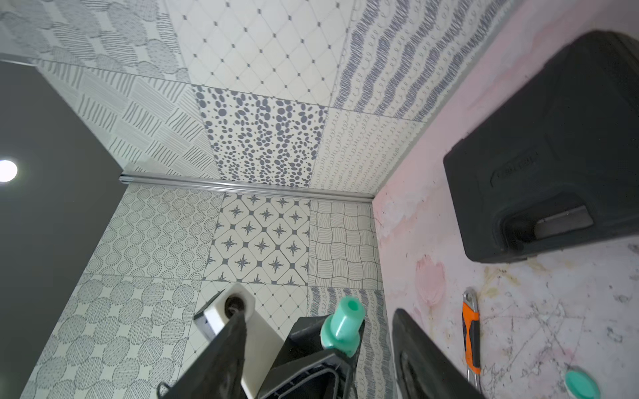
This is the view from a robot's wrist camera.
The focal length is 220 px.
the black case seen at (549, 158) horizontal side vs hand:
Right.
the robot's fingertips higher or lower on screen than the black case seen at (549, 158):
Lower.
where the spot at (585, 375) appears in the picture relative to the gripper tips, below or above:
Below.
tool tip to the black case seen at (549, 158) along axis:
18cm.
